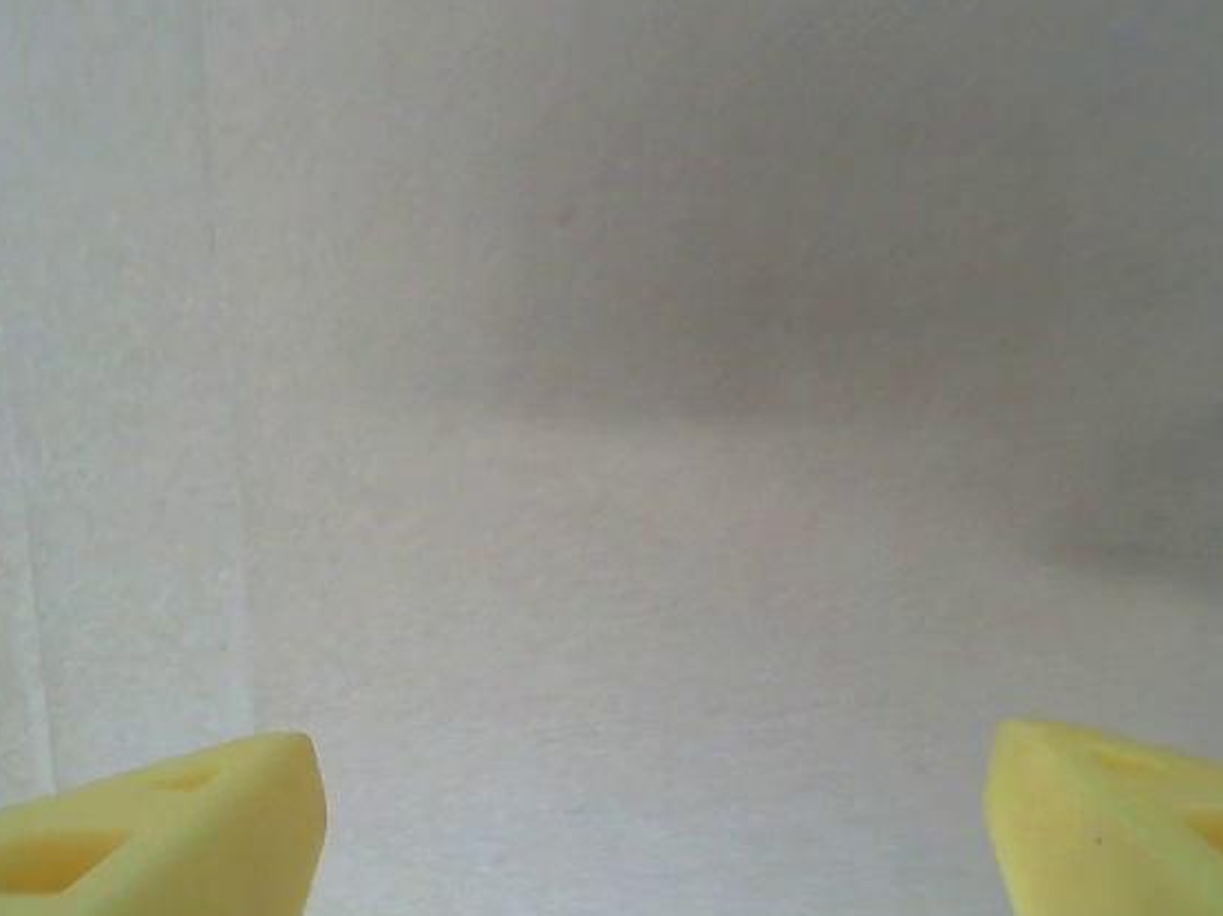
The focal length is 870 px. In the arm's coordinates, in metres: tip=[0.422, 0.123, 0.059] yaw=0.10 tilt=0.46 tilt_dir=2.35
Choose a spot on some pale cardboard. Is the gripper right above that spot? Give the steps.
Pale cardboard: at (667, 349)
Where the gripper would land: (736, 640)
Error right in the picture ≈ -0.010 m
Error up in the picture ≈ 0.046 m
Picture right, in the arm's axes = (cos(yaw), sin(yaw)) = (cos(0.10), sin(0.10)) = (0.995, 0.100)
Picture up, in the arm's axes = (-sin(yaw), cos(yaw)) = (-0.100, 0.995)
Move = error right * picture right + error up * picture up = -0.010 * (0.995, 0.100) + 0.046 * (-0.100, 0.995) = (-0.015, 0.045) m
New position = tip + move = (0.422, 0.123) + (-0.015, 0.045) = (0.407, 0.168) m
Length of the move = sqrt((-0.015)^2 + 0.045^2) = 0.047 m
Lined up (within 0.02 m)? 0.047 >= 0.02, so no
